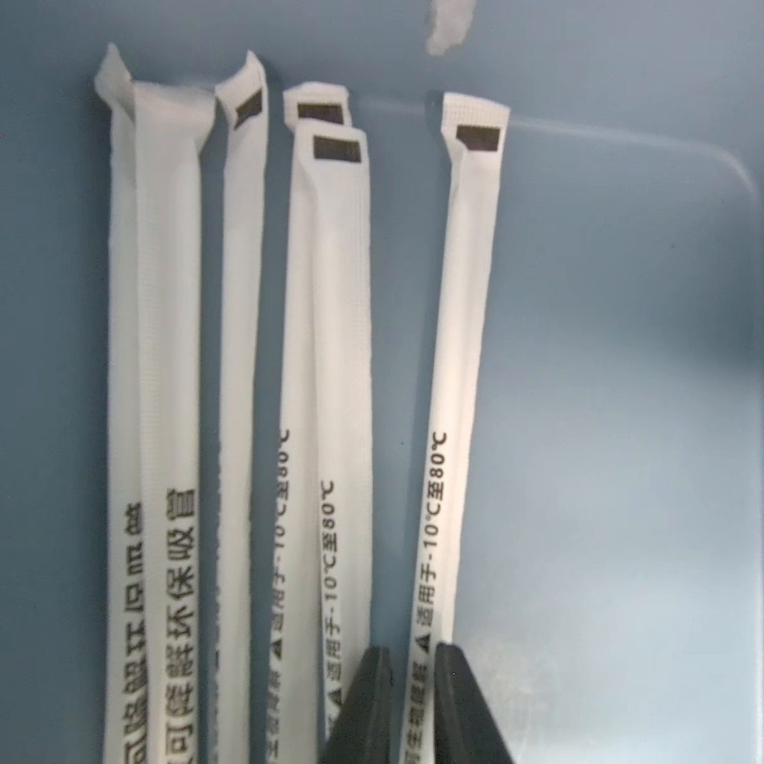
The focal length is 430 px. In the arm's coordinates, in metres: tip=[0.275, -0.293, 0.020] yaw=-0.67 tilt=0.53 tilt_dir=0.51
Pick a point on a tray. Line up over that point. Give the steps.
Tray: at (638, 396)
Going straight down, the gripper lands at: (407, 642)
Offset right in the picture ≈ 0.061 m
Offset up in the picture ≈ 0.053 m
Picture right, in the arm's axes = (cos(yaw), sin(yaw)) = (cos(-0.67), sin(-0.67)) = (0.784, -0.621)
Picture up, in the arm's axes = (-sin(yaw), cos(yaw)) = (0.621, 0.784)
Move = offset right × picture right + offset up × picture up = 0.061 × (0.784, -0.621) + 0.053 × (0.621, 0.784) = (0.081, 0.004) m
New position = tip + move = (0.275, -0.293) + (0.081, 0.004) = (0.356, -0.289) m
Length of the move = √(0.081² + 0.004²) = 0.081 m
Lined up already (within 0.02 m)? 0.081 ≥ 0.02, so no
